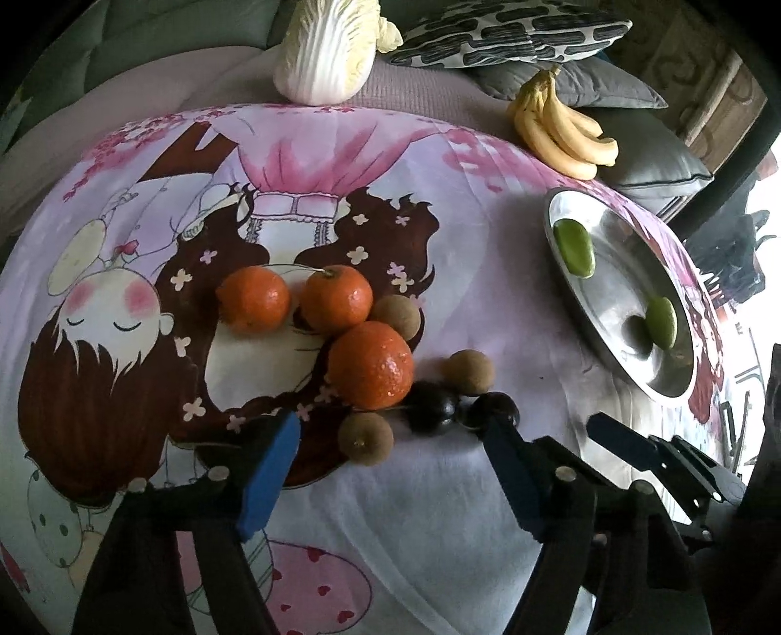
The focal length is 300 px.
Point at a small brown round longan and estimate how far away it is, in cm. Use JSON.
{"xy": [364, 433], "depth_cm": 12.7}
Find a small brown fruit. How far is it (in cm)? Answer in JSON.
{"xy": [397, 311], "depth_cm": 15.5}
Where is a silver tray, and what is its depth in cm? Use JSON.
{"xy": [608, 307], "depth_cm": 22.5}
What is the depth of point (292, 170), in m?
0.204
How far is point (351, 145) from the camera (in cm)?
23.1
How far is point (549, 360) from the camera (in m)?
0.181
